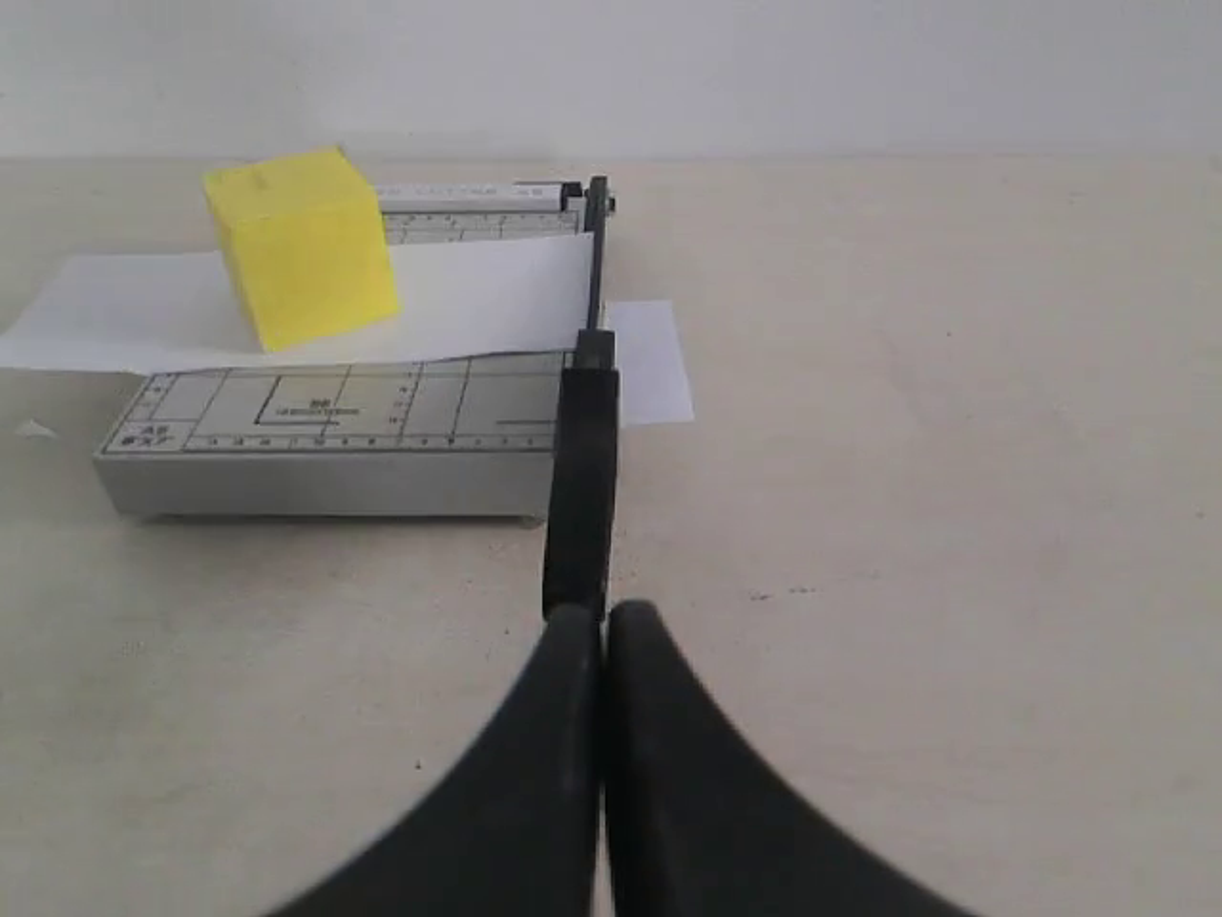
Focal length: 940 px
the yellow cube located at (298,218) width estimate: 6.2 cm
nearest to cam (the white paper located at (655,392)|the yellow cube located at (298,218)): the yellow cube
